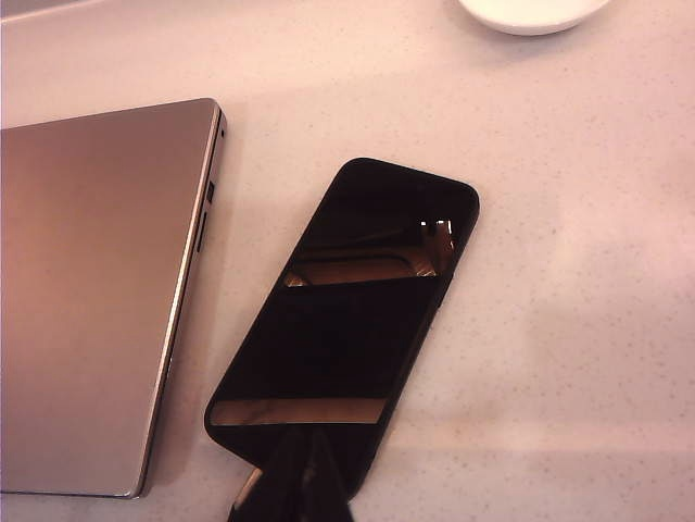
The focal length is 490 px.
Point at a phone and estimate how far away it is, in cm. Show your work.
Pixel: (324, 359)
Opposite edges: (292, 428), (405, 167)
Apparent size = sqrt((405 - 292)^2 + (428 - 167)^2) = 284 px
True size: about 14.4 cm
Depth = focal length * true size / apparent size = 490 * 14.4 / 284 = 24.8 cm
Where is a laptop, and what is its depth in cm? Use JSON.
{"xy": [110, 193], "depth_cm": 29.6}
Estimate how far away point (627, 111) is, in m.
0.266
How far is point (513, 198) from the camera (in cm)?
25.8
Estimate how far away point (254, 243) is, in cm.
28.1
